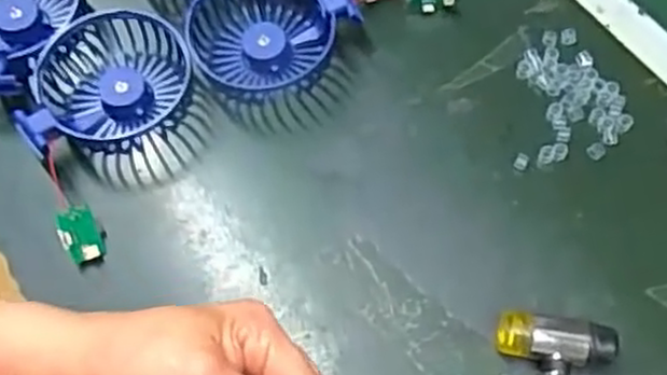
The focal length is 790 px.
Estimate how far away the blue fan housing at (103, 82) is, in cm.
48.9
